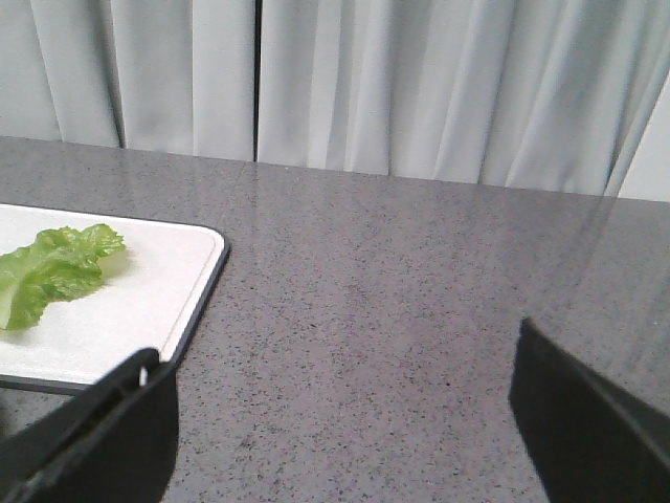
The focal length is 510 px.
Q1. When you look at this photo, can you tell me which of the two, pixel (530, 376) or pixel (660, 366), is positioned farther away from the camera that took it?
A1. Pixel (660, 366).

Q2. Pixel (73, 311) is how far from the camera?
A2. 44.4 cm.

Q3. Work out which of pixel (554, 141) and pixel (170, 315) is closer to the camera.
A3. Pixel (170, 315).

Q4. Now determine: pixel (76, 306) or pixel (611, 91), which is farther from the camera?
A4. Pixel (611, 91).

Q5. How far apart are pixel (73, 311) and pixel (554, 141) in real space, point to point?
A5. 64.5 cm.

